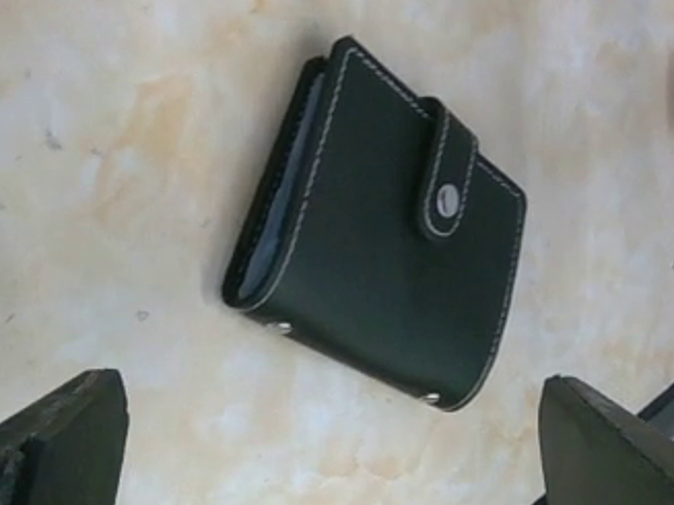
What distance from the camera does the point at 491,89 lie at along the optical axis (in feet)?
1.030

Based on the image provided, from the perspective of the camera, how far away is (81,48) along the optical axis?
0.628ft

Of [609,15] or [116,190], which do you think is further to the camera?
[609,15]

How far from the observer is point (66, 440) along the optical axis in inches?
4.61

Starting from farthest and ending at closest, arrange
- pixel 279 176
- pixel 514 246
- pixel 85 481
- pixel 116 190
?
pixel 514 246 → pixel 279 176 → pixel 116 190 → pixel 85 481

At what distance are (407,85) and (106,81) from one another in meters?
0.110

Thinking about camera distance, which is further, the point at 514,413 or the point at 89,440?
the point at 514,413

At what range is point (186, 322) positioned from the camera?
22.0cm

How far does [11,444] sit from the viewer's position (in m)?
0.107

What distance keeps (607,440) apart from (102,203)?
0.127m

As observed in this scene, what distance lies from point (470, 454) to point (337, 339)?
11.1 centimetres

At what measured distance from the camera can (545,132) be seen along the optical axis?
13.59 inches

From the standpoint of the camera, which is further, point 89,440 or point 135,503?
point 135,503

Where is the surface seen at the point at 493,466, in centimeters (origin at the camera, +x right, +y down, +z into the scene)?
(6.0, 8.2, 34.0)

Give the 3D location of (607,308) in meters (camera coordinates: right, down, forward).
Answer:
(0.122, 0.025, 0.402)

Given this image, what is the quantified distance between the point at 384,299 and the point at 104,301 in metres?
0.083

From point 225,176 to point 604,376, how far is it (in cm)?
25.0

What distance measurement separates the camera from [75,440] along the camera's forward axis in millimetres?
120

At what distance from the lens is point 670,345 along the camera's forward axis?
46.5cm

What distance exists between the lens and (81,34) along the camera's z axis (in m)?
0.191

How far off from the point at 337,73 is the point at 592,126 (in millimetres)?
177

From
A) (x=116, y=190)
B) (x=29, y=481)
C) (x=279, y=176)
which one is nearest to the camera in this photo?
(x=29, y=481)

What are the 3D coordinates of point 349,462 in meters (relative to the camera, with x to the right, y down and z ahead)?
(0.004, 0.065, 0.273)
